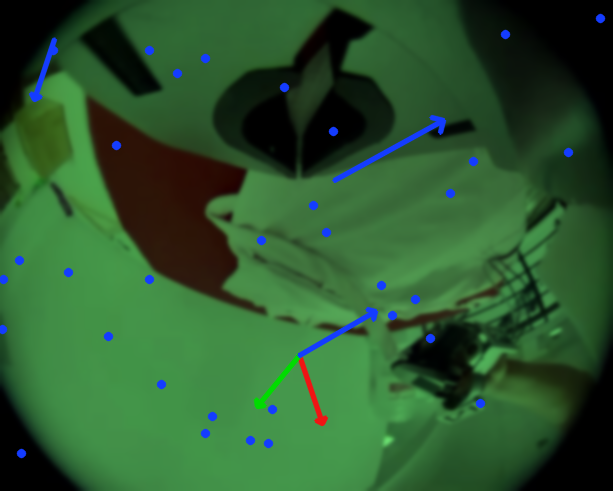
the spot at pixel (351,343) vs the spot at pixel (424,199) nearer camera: the spot at pixel (424,199)
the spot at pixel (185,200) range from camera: 5.7 inches
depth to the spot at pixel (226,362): 16.6 inches
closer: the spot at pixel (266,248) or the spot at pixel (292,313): the spot at pixel (266,248)
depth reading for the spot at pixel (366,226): 5.3 inches
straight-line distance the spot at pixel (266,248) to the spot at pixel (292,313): 14.5 inches
